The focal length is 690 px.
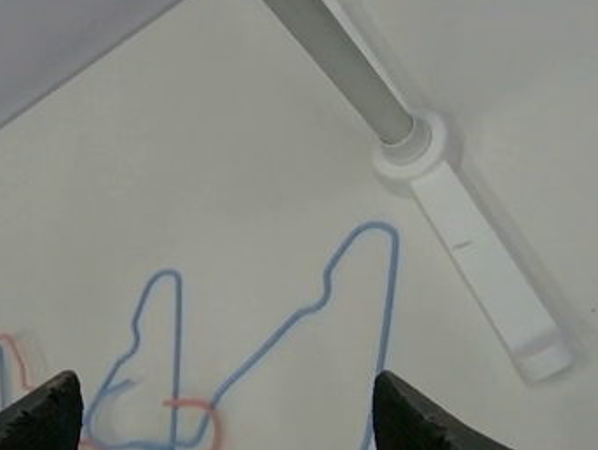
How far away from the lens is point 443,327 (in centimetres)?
44.1

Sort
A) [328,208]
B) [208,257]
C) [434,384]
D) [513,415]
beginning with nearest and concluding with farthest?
[513,415] → [434,384] → [328,208] → [208,257]

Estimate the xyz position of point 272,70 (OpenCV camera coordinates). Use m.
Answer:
(-0.025, -0.137, 0.627)

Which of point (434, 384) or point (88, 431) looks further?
point (88, 431)

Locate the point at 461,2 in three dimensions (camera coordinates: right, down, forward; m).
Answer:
(0.125, -0.171, 0.559)

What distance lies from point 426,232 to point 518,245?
0.205 feet

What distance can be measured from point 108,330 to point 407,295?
0.267 m

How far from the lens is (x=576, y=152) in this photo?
455 mm

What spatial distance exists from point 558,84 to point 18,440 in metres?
0.460

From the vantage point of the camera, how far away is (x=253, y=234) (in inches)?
21.67

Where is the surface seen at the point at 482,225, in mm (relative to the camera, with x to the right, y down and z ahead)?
(113, 1, 438)

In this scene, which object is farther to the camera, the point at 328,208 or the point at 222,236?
the point at 222,236

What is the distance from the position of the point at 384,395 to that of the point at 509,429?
288mm

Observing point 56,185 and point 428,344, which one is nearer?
point 428,344

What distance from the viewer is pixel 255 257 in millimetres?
539

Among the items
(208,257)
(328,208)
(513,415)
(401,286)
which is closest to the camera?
(513,415)

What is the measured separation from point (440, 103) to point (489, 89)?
0.035 m

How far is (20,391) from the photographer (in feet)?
1.952

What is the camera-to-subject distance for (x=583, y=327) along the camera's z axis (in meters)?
0.401

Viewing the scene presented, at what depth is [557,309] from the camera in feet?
1.355

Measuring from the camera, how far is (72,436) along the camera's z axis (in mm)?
132

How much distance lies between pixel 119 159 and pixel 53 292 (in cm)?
14.7

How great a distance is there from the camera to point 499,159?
0.478 m
